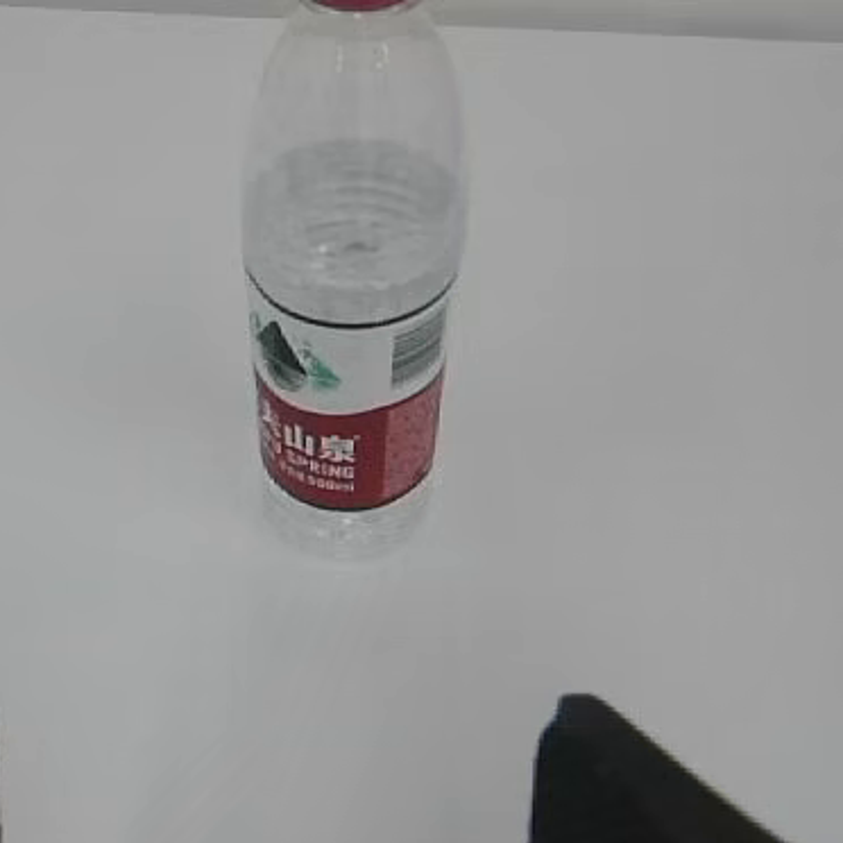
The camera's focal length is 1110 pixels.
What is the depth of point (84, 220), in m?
0.521
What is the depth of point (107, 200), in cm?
52.9
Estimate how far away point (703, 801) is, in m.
0.092
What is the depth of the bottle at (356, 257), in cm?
31.1
